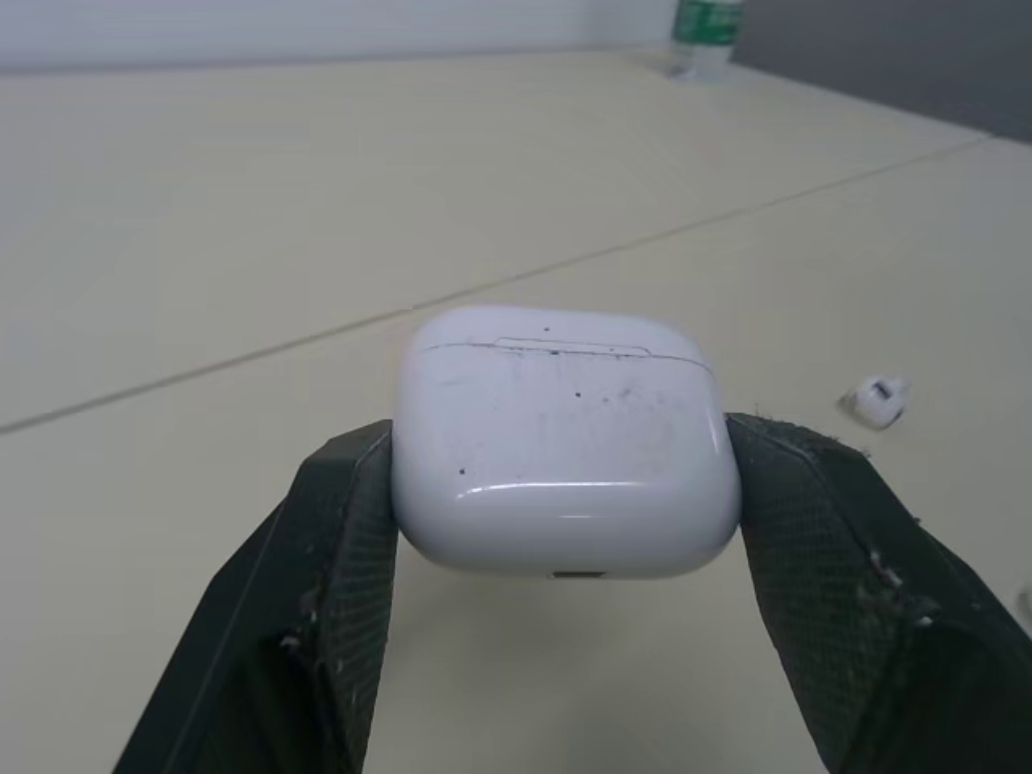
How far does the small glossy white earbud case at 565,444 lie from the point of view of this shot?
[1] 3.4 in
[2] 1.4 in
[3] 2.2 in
1
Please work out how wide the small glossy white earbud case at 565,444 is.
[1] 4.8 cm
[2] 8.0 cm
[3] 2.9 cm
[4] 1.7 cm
1
